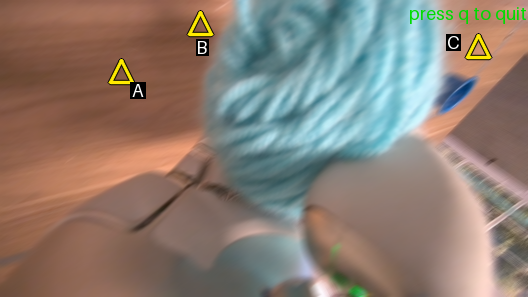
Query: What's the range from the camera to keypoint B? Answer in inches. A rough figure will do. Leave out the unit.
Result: 7
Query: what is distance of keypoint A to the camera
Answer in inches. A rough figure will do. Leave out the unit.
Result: 7
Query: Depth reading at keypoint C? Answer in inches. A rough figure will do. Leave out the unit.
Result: 16
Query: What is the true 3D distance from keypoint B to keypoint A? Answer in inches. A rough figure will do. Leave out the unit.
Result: 3
